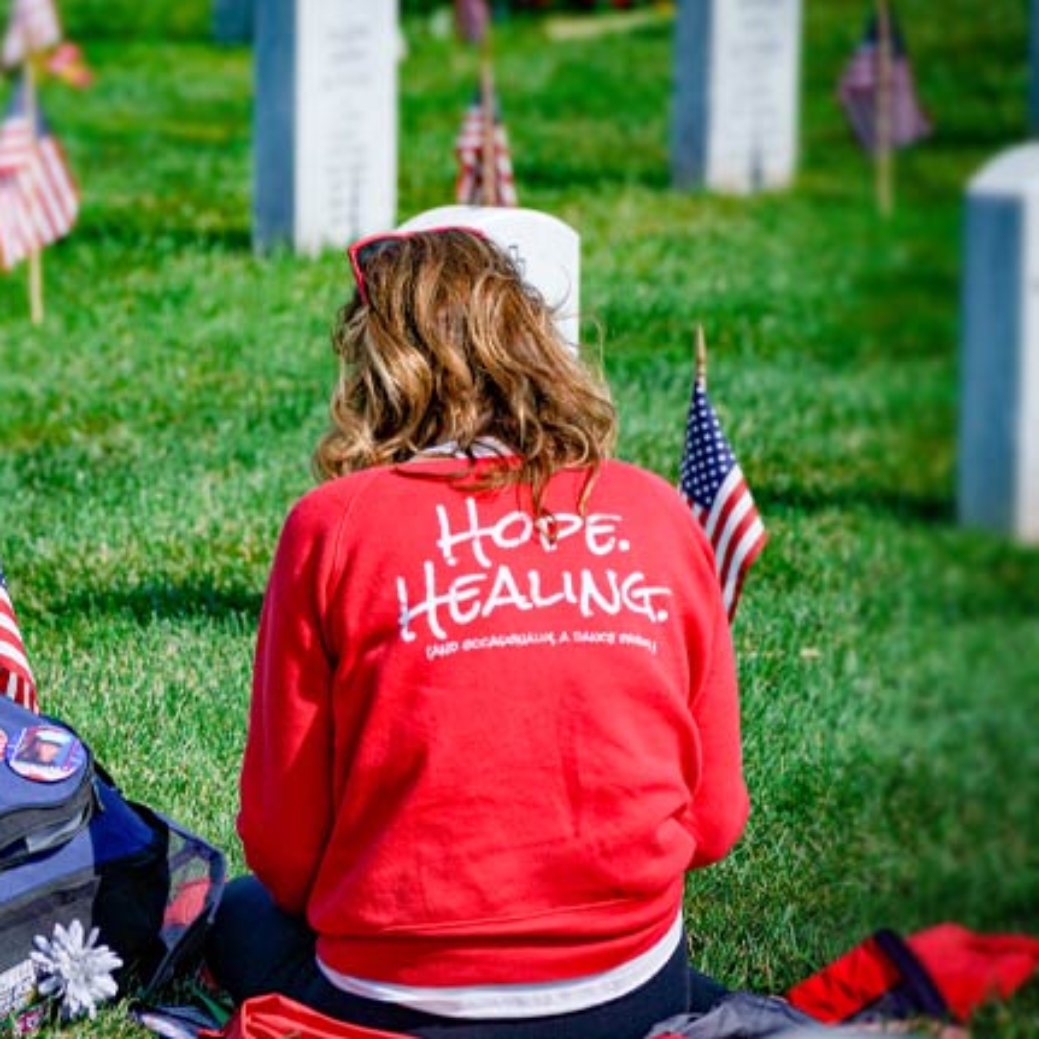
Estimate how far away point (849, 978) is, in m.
8.148
